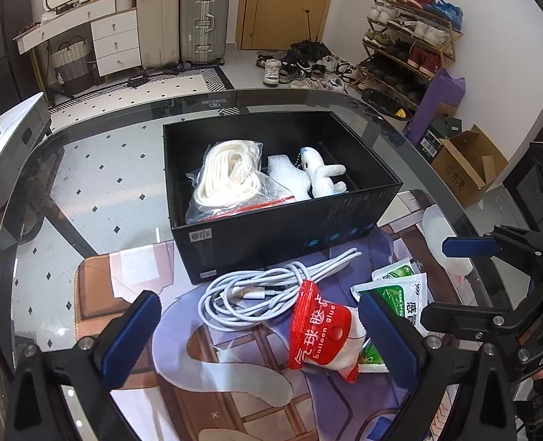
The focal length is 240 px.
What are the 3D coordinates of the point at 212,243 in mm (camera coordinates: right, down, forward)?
(-35, 14, 138)

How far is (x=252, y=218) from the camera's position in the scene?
13.4 cm

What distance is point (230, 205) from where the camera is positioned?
159 mm

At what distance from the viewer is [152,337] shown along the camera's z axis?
0.144m

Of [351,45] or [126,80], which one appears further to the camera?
[351,45]

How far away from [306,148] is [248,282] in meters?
0.159

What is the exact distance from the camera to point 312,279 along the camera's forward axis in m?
0.158

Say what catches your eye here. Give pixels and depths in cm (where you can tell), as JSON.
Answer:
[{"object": "illustrated mat", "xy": [224, 383], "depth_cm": 13.5}, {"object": "coiled white cable", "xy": [262, 291]}, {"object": "bagged white rope", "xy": [231, 175]}, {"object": "white plush toy", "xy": [322, 175], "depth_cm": 21.5}, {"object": "shoe rack", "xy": [412, 41]}]

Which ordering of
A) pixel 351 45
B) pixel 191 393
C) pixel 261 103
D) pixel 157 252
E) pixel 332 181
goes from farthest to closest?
1. pixel 351 45
2. pixel 261 103
3. pixel 332 181
4. pixel 157 252
5. pixel 191 393

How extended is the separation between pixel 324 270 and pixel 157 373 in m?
0.144

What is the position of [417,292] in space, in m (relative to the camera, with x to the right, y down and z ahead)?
(0.123, 0.060, 0.165)

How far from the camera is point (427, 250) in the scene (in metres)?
0.233

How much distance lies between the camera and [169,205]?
0.410 feet

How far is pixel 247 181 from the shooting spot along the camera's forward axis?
0.172 m

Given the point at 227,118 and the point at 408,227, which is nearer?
the point at 227,118

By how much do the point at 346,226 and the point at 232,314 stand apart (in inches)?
4.50

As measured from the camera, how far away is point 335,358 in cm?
13.5

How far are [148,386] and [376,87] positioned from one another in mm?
2000
